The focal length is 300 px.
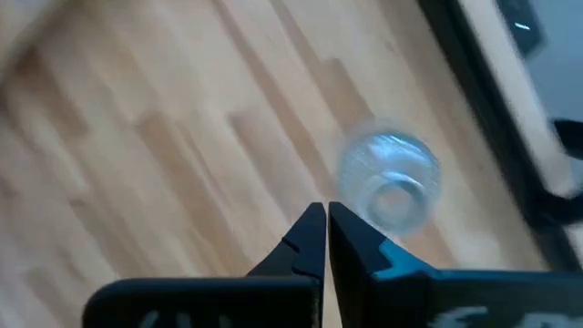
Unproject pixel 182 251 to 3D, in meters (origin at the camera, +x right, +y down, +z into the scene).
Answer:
(-0.125, 0.096, 0.322)

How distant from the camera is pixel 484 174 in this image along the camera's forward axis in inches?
9.65

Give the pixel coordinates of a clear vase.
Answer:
(390, 178)

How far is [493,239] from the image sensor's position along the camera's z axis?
10.11 inches

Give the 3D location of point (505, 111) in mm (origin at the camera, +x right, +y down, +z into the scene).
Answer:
(155, -39, 219)

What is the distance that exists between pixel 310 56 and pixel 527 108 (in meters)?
0.171

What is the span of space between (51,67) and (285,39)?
243 mm

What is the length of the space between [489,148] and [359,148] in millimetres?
104

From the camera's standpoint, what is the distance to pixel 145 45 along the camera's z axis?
0.272m

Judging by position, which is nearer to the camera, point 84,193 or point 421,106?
point 421,106

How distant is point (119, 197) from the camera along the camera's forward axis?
320 millimetres

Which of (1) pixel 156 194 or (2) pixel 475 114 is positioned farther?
(1) pixel 156 194

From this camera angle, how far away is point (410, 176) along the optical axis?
25.7 cm

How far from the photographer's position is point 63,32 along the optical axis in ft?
0.931

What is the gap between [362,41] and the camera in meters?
0.238

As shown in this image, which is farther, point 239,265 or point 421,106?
point 239,265

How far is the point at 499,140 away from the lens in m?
0.227

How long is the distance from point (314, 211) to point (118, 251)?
33.4cm
